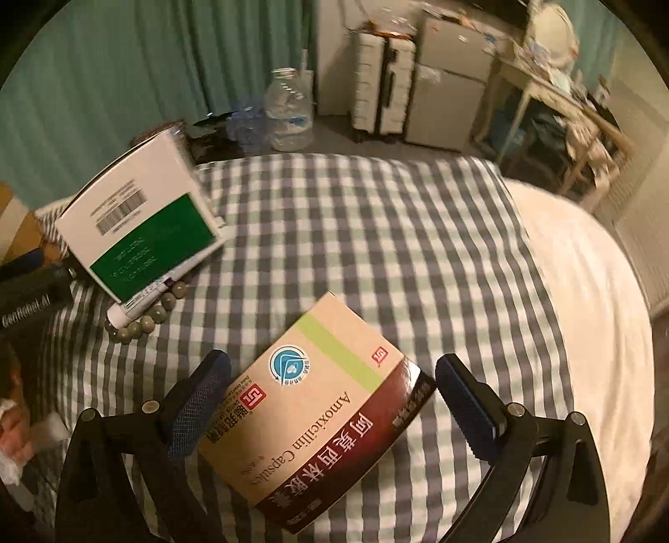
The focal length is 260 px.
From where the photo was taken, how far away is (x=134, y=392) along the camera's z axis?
0.378 feet

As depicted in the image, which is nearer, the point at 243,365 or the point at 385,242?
the point at 243,365

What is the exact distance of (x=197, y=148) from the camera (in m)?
1.17

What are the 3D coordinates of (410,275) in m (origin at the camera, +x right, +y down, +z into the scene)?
(0.046, -0.001, 0.154)

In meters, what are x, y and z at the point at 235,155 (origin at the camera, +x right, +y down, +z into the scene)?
(-0.520, -0.636, 1.154)

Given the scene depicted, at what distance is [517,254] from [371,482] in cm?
18.5

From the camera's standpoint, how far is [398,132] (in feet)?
4.01

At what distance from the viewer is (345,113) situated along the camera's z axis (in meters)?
1.48

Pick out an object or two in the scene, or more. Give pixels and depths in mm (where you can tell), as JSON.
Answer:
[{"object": "white tube", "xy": [138, 301], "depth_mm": 126}, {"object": "bead bracelet", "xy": [155, 313]}]

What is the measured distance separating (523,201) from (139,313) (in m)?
0.34

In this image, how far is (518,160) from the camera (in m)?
1.10

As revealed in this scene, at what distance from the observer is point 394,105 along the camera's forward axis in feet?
3.53

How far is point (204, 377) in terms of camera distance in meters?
0.08

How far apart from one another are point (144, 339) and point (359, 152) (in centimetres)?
132.3

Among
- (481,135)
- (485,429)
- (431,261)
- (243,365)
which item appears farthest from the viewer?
(481,135)

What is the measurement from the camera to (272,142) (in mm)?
1178

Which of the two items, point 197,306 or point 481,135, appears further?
point 481,135

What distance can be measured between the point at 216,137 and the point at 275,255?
150.9cm
